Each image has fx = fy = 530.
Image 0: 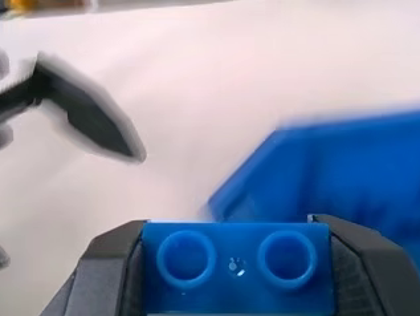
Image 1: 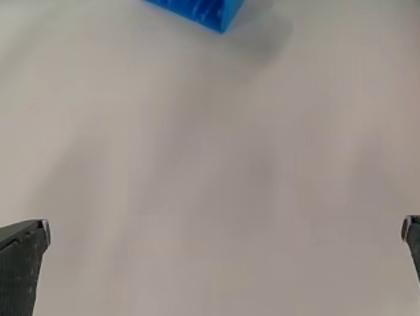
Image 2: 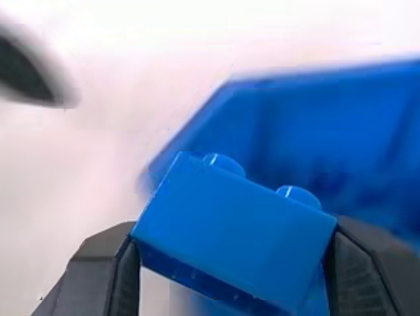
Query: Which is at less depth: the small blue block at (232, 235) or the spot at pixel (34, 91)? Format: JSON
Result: {"result": "small blue block at (232, 235)"}
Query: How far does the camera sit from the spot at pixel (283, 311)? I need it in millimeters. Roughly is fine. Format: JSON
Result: {"result_mm": 88}
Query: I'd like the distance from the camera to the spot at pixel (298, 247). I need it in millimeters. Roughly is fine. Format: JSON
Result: {"result_mm": 93}
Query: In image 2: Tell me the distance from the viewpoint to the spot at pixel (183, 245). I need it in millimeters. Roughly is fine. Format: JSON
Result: {"result_mm": 92}
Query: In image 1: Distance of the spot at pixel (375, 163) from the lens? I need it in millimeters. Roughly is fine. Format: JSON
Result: {"result_mm": 161}
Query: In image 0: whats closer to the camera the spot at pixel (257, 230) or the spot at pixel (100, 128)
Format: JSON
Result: {"result": "spot at pixel (257, 230)"}
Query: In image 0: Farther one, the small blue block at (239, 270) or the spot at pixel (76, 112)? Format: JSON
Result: {"result": "spot at pixel (76, 112)"}
